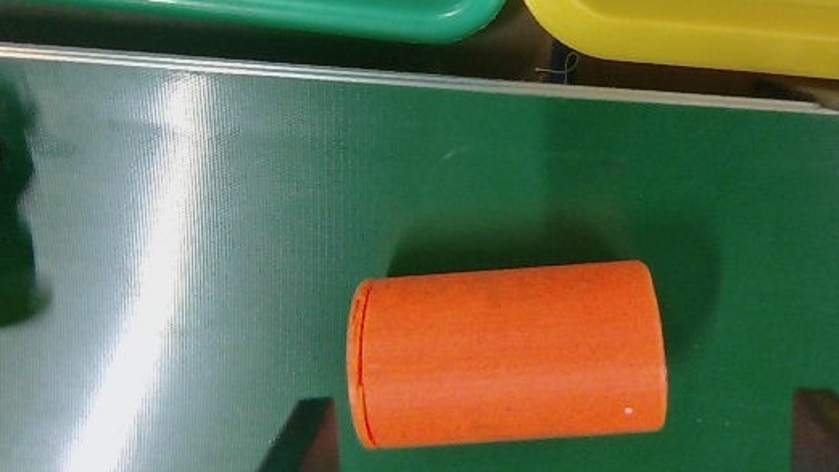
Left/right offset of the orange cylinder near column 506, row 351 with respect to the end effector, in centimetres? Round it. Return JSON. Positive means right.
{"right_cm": -1}
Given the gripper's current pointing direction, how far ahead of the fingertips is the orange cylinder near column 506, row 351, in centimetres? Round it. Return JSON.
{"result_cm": 3}
